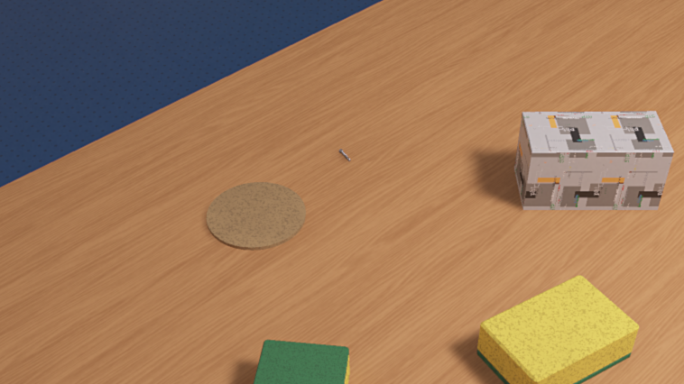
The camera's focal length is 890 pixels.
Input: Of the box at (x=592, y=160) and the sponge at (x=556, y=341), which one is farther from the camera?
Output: The box
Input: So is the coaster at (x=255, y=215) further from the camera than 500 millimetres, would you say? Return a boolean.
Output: True
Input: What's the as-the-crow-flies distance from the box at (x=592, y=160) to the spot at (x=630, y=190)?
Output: 56 millimetres
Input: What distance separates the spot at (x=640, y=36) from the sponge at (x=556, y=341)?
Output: 583 millimetres
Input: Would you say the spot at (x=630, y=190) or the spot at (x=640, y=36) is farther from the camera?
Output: The spot at (x=640, y=36)
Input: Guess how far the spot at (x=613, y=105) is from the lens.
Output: 1035 millimetres
